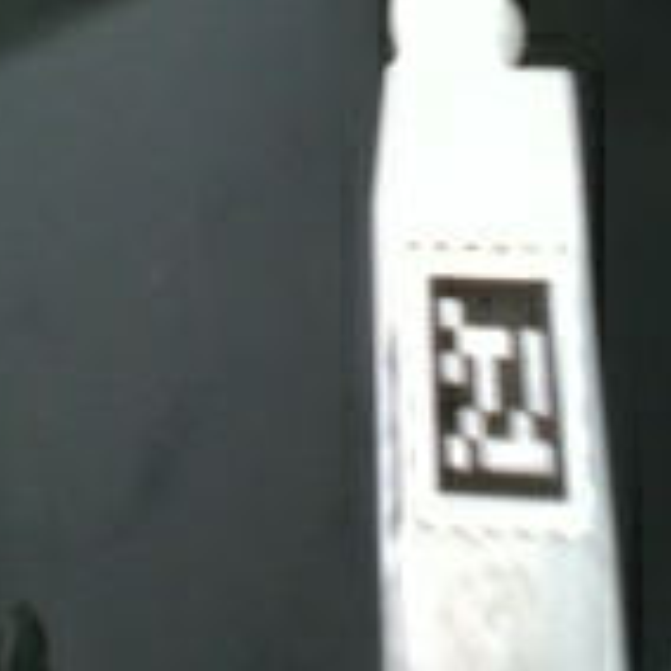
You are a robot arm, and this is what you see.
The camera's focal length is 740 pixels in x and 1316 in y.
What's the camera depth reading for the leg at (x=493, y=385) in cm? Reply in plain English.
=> The scene depth at the leg at (x=493, y=385) is 11.5 centimeters.
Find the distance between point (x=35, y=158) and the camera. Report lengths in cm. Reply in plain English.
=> The distance between the camera and point (x=35, y=158) comes out to 15.1 centimeters.
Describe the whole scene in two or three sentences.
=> A long white object with a rounded knob at its top end lies on a dark grey surface, running down the right side of the view and out of the bottom edge. A black and white square-patterned marker is on its face, with dashed lines above and below it. The image is blurry, and a small dark shape shows in the bottom left corner.
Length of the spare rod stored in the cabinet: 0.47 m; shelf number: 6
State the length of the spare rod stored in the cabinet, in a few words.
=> 0.47 m
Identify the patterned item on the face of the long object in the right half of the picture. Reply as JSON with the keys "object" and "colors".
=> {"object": "fiducial marker tag", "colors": ["black", "white"]}
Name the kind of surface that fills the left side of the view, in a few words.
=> A plain dark grey surface
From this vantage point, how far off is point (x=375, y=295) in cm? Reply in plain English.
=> The camera sees point (x=375, y=295) at a depth of 14.9 centimeters.
